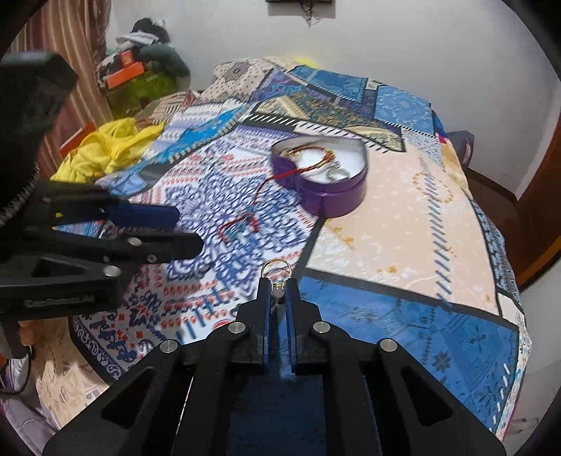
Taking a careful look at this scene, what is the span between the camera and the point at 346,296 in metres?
0.125

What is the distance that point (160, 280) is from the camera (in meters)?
0.135

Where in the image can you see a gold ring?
[275,268]

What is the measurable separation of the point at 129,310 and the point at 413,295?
0.611 ft

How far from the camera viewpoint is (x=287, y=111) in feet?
0.990

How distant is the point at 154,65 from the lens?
1049 millimetres

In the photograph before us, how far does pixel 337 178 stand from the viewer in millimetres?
179

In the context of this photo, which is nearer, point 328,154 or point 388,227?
point 388,227

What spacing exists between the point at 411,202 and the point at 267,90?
1.518ft

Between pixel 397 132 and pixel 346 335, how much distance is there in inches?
23.31

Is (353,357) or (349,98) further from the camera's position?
(349,98)

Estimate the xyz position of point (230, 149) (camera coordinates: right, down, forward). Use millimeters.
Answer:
(-54, -104, 258)

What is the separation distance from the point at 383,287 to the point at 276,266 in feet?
0.241

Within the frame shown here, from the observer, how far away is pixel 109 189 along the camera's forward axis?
177mm

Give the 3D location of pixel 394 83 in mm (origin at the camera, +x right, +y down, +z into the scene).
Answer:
(757, -925, 953)

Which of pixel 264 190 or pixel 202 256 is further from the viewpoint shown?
pixel 264 190

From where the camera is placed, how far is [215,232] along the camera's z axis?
17.4 centimetres

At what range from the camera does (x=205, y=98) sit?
0.538 metres
